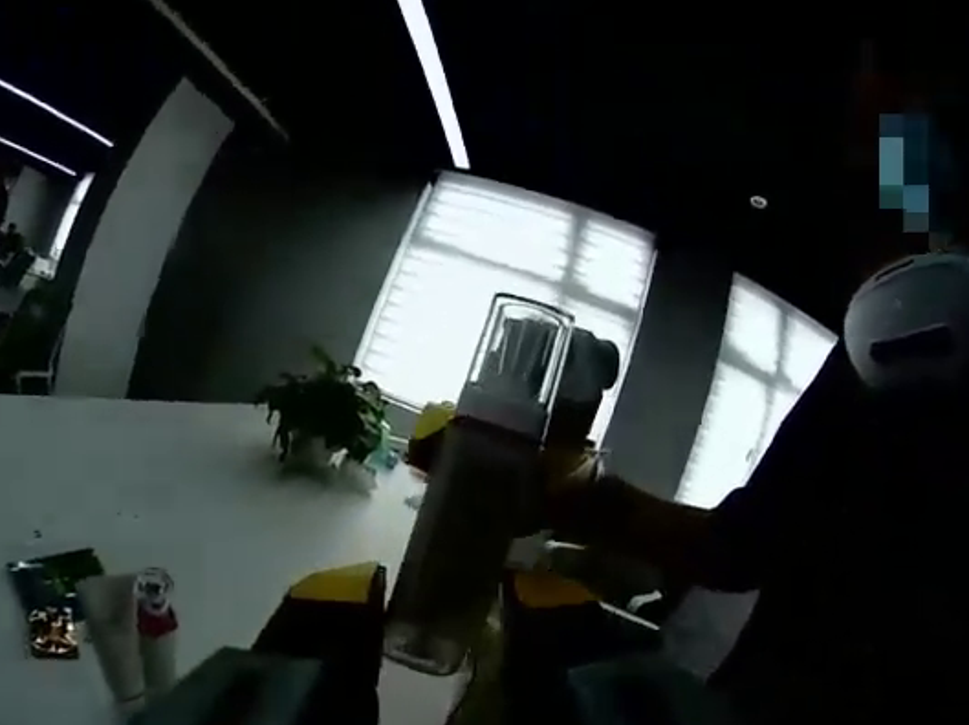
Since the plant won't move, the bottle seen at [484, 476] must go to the left in the image to meet it.
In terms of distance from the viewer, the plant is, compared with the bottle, farther.
